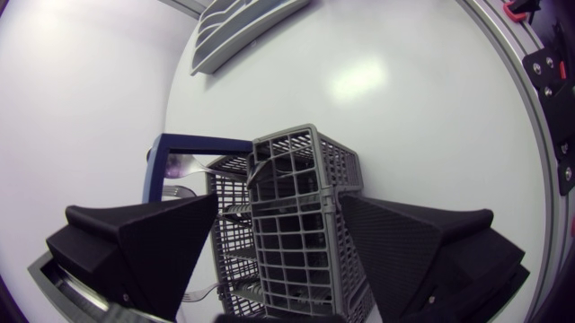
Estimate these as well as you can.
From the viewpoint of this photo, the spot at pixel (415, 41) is 20.4 cm away.
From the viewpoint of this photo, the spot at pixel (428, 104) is 19.1 cm away.
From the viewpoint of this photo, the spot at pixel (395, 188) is 20.4 cm away.
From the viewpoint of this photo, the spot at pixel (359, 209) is 8.5 cm away.
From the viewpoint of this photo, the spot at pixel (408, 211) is 5.6 cm away.
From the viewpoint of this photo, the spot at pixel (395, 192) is 20.4 cm away.
